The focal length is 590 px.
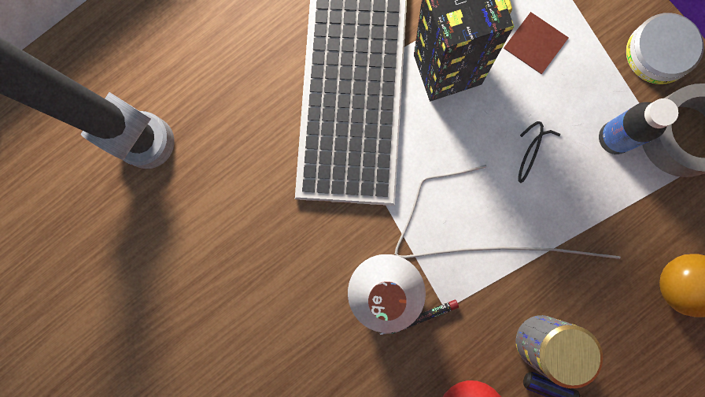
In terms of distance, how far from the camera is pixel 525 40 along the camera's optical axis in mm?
777

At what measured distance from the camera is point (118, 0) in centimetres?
81.7

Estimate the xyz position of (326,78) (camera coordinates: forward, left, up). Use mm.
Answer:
(772, 34, 158)

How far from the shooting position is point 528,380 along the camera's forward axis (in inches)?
28.17

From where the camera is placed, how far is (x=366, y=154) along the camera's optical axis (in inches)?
29.81

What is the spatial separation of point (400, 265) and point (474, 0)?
10.81 inches

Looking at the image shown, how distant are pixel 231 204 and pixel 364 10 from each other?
0.313 m

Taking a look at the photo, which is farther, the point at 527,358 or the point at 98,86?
the point at 98,86

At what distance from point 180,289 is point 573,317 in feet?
1.663

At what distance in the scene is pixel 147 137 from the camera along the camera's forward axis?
736 millimetres

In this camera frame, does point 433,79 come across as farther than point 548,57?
No

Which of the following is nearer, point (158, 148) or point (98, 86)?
point (158, 148)

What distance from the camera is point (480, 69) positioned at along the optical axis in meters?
0.701

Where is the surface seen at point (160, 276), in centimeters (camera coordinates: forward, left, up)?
(77.2, 25.3, -10.3)

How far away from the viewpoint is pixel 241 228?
0.774 metres

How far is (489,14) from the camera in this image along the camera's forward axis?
0.585 m

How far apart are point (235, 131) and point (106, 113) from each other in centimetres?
19.0
